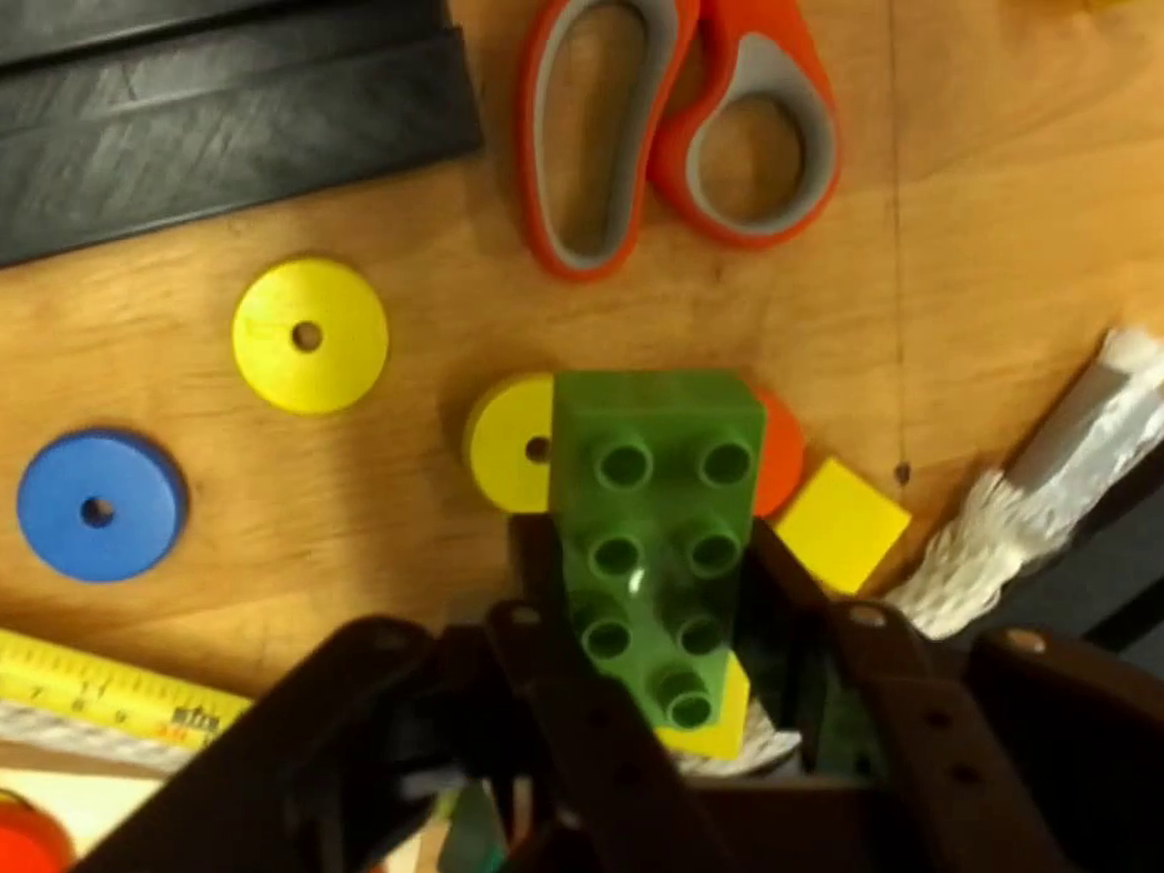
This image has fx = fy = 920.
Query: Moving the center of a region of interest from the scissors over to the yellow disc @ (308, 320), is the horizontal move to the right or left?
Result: left
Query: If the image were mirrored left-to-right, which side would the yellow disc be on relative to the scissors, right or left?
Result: right
